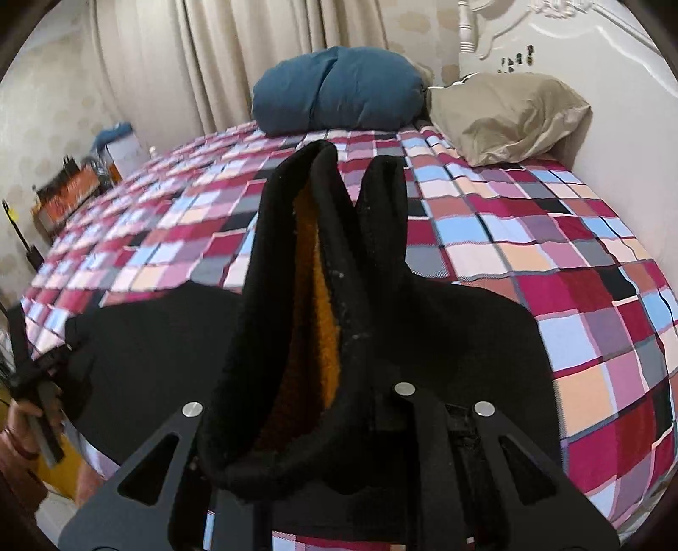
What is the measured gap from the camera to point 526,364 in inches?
6.09

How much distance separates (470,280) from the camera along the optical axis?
0.840 ft

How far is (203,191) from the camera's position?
55.3 cm

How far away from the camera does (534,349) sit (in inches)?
6.39

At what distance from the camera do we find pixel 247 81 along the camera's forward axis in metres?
1.080

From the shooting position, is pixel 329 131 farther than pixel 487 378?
Yes

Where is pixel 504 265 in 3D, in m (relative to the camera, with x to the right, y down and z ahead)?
(0.196, -0.012, 0.262)

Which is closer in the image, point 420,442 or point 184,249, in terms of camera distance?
point 420,442

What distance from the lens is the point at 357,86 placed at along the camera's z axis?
0.604m

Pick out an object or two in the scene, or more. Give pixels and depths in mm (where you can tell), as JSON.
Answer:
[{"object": "tan pillow", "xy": [504, 115], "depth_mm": 393}, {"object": "white headboard", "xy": [593, 51]}, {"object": "blue pillow", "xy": [335, 89], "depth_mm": 611}]

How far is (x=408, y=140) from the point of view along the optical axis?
583 mm

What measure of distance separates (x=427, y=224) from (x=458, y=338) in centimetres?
20.3

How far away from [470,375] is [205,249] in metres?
0.373

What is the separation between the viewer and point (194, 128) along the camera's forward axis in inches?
45.32

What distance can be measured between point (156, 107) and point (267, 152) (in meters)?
1.139

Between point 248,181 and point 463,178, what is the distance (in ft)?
1.473

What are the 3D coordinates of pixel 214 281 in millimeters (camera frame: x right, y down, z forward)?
(-152, 7, 298)

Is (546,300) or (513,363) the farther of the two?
(546,300)
